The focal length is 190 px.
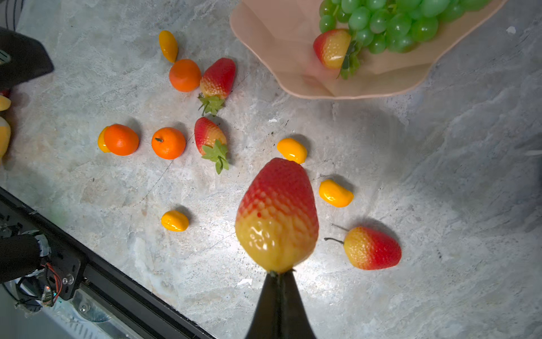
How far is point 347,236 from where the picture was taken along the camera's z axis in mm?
212

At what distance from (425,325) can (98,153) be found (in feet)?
1.665

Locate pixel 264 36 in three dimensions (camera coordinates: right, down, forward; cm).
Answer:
(-1.3, -14.2, 22.1)

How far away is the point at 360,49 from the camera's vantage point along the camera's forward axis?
20.6cm

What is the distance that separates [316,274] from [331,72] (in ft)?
0.739

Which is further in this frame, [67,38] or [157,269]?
[67,38]

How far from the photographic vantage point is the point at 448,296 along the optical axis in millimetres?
206

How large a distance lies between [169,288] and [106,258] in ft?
0.405

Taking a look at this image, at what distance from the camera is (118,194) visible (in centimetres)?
30.3

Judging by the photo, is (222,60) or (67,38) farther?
(67,38)

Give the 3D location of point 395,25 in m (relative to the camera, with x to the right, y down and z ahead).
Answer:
(0.107, -0.118, 0.170)

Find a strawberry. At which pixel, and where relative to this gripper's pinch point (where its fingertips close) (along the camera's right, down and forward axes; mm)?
(277,214), offset (0, -30, -6)

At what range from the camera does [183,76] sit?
0.258 metres

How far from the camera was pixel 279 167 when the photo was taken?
112 millimetres

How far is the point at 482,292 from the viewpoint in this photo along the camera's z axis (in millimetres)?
199

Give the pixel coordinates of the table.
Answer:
[439, 176]

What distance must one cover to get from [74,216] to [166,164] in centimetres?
19.7

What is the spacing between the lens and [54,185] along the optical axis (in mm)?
334

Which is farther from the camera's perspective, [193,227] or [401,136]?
[193,227]
